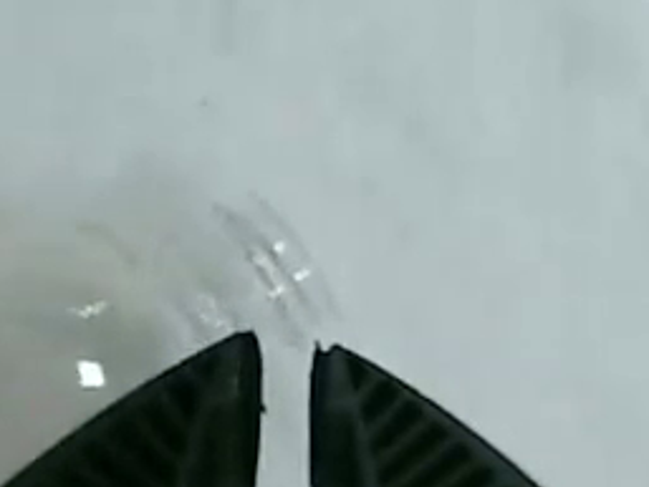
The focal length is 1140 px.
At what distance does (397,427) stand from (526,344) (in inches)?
1.90

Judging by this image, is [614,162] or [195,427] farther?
[614,162]

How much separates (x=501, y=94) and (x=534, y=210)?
0.02 metres

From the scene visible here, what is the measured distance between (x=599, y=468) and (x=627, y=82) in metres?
0.06

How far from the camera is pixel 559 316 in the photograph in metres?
0.16

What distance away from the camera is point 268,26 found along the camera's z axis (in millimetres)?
168

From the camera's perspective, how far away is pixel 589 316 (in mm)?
161

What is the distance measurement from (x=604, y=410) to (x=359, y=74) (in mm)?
60

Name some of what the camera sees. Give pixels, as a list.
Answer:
- clear bottle [172,281]

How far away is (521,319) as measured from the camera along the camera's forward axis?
160 millimetres

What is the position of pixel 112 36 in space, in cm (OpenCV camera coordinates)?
(-3.1, -3.0, 16.7)

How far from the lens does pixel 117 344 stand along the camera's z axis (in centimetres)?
16.0

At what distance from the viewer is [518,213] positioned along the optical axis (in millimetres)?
163

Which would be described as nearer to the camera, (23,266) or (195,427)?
(195,427)

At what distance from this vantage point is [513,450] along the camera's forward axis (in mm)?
158

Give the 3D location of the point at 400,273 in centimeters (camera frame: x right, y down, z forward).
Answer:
(1.1, 0.4, 16.1)

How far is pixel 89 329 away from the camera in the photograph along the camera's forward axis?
160 millimetres
